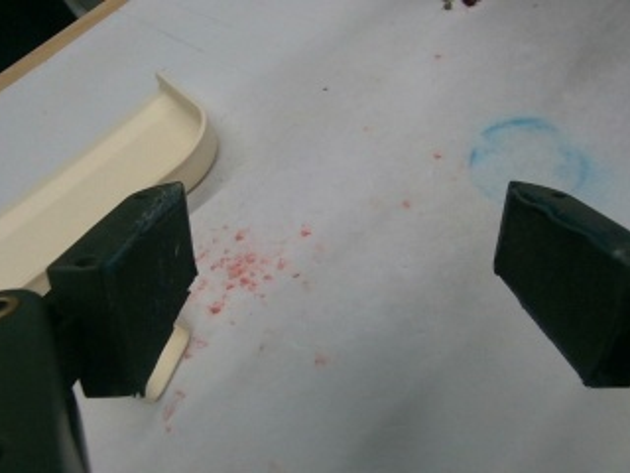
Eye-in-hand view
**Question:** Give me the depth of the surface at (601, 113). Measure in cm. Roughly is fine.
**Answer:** About 18 cm.

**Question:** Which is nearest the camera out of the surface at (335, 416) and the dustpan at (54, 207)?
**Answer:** Going with the surface at (335, 416).

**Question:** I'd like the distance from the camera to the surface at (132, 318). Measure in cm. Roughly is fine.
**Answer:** It's 8 cm away.

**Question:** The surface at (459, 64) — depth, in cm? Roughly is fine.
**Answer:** Looks like 22 cm.

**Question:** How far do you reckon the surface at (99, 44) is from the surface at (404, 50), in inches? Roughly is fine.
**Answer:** Best guess: 11 in.

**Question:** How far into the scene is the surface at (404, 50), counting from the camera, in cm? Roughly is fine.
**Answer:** About 24 cm from the camera.

